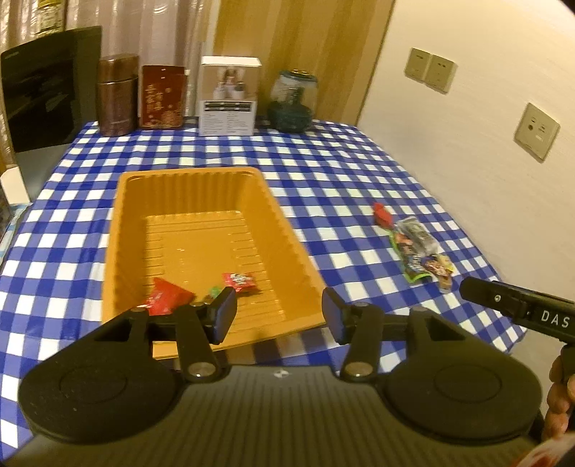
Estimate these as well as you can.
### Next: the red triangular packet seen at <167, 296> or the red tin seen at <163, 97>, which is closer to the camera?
the red triangular packet

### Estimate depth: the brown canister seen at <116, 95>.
476 mm

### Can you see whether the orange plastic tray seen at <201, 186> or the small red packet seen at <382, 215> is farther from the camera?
the small red packet

